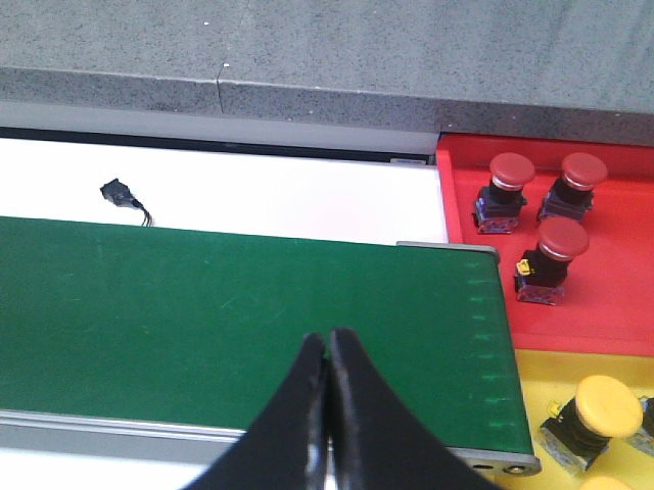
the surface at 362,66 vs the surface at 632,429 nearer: The surface at 632,429
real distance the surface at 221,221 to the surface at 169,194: 6.7 centimeters
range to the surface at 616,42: 55.4 centimeters
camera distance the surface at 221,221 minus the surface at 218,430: 19.7 centimeters
